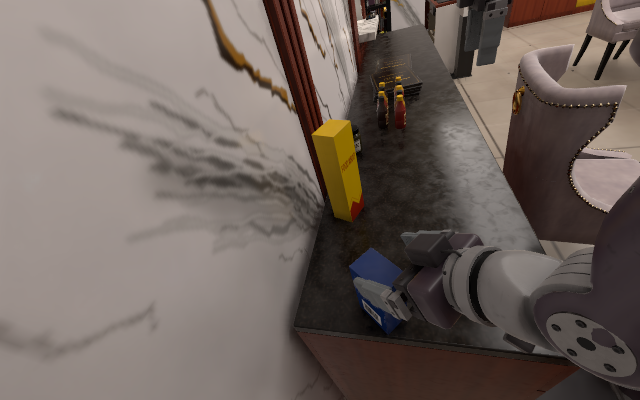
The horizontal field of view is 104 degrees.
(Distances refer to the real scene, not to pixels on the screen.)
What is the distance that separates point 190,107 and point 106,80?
0.315 ft

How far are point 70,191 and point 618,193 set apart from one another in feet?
5.271

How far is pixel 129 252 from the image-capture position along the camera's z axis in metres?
0.238

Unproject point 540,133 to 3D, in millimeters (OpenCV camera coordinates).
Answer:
(736, -222, 833)

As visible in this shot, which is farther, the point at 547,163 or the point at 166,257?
the point at 547,163

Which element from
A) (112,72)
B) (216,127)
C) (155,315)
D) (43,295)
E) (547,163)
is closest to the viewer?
(43,295)

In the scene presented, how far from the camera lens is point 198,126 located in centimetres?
32.8

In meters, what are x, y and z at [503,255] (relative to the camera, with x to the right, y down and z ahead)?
(0.152, 0.046, 0.207)

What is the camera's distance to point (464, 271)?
0.708ft

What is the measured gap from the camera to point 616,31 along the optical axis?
2275mm

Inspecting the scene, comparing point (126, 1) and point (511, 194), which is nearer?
point (126, 1)

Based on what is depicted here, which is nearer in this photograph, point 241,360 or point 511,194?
point 241,360

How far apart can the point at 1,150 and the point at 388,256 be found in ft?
1.946

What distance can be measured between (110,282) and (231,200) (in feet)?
0.612

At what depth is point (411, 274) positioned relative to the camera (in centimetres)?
26.6

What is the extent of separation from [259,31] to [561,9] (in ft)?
20.482

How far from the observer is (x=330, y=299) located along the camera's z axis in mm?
549

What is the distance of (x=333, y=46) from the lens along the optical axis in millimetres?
1099

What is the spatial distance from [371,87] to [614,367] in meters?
1.507

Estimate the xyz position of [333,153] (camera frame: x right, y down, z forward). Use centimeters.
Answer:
(3.0, -10.4, 56.0)

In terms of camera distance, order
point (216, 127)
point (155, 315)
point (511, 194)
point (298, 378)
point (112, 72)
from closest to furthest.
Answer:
point (112, 72)
point (155, 315)
point (216, 127)
point (298, 378)
point (511, 194)

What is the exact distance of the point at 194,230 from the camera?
314 millimetres

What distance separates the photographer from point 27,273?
173mm
